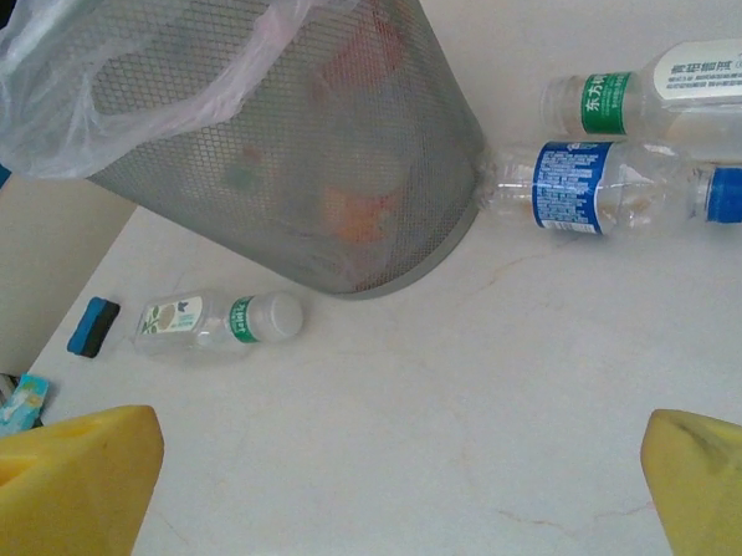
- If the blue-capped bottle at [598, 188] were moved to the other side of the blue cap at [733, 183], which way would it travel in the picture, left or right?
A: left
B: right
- B
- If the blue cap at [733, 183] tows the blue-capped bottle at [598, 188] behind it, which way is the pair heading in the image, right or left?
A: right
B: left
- A
